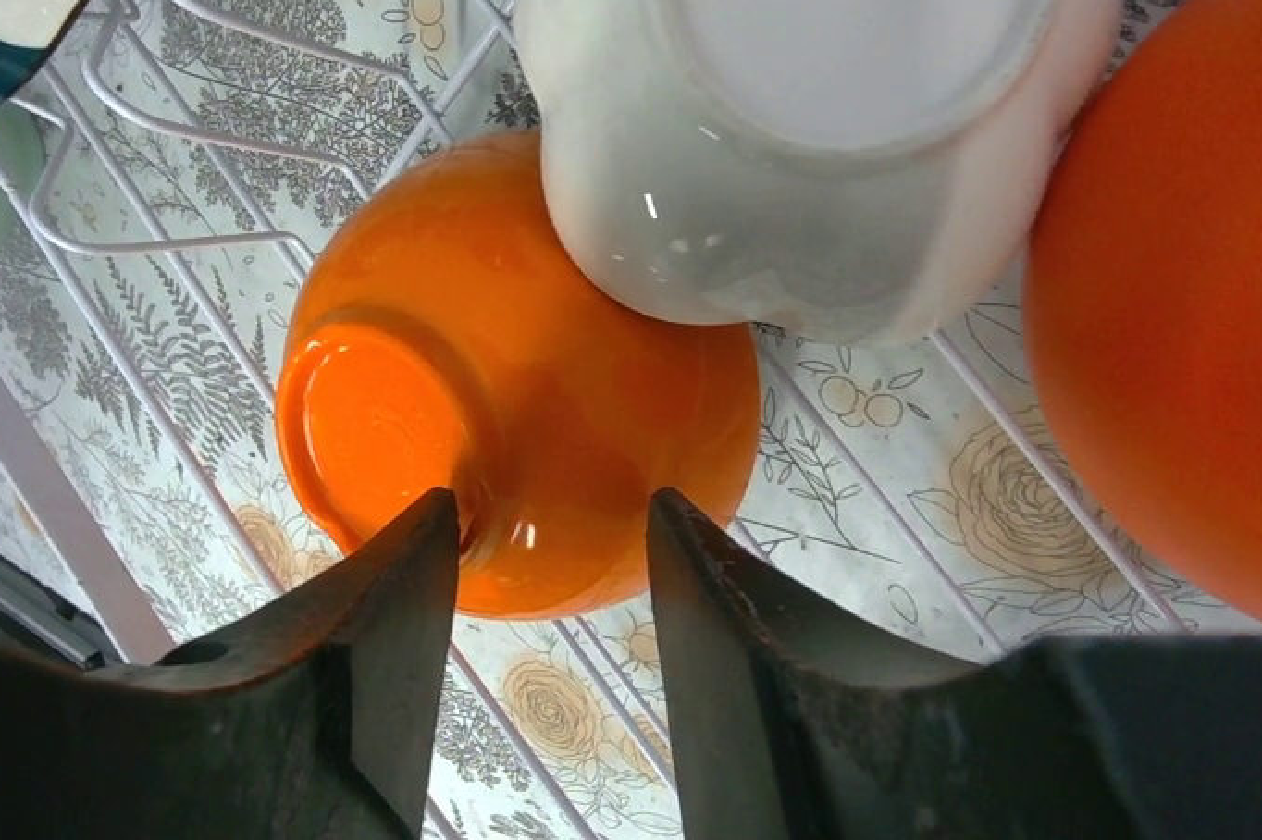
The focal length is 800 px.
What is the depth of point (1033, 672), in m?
0.033
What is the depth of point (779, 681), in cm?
6.2
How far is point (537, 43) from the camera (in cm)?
13.2
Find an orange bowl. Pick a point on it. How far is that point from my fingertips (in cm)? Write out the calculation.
Where the fingertips would meet: at (552, 503), depth ≈ 14.9 cm
Orange bowl: at (1179, 298), depth ≈ 9.7 cm
Ahead = object depth - fingertip depth = 9.7 - 14.9 = -5.2 cm
Right of the fingertips ≈ 7.7 cm
Down from the fingertips ≈ -3.1 cm
Distance = √(ahead² + right² + down²) = √((-5.2)² + 7.7² + (-3.1)²) = 9.8 cm
